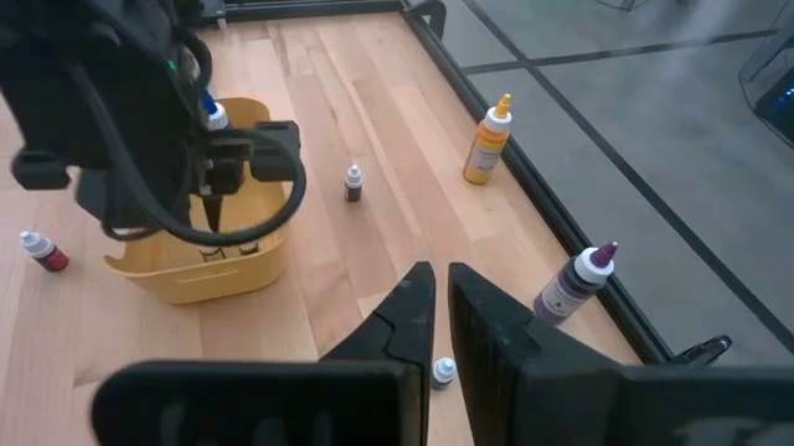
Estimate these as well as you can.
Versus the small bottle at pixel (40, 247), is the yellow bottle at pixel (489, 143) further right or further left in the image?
right
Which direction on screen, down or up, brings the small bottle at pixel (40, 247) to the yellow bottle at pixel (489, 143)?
up
